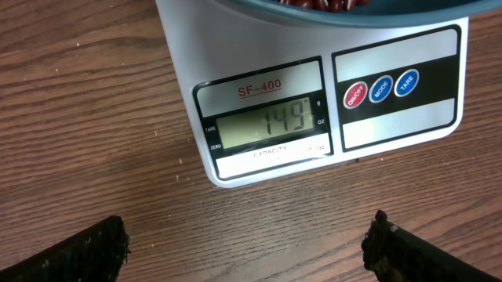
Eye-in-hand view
Would the display at (267, 126) remain out ahead of the end effector after it moves 9.9 cm forward? True or false? -> false
Need the left-right offset of the display at (267, 126) wrt the fingertips. A rough figure will do. -> 1 cm to the right.
In the image seen by the wrist camera, must the arm shift upward or downward to aim at the display at (267, 126)? -> Go up.
